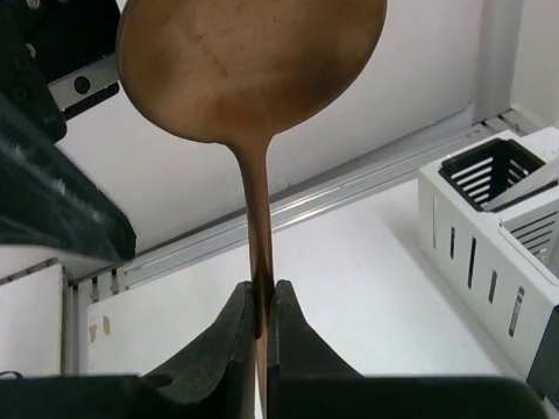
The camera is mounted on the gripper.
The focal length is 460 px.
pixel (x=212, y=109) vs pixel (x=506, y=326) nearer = pixel (x=212, y=109)
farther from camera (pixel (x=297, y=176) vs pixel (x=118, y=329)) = pixel (x=297, y=176)
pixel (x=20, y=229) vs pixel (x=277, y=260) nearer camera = pixel (x=20, y=229)
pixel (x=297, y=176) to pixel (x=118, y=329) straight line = 15 inches
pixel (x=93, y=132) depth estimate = 23 inches
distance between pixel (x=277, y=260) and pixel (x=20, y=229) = 19 inches
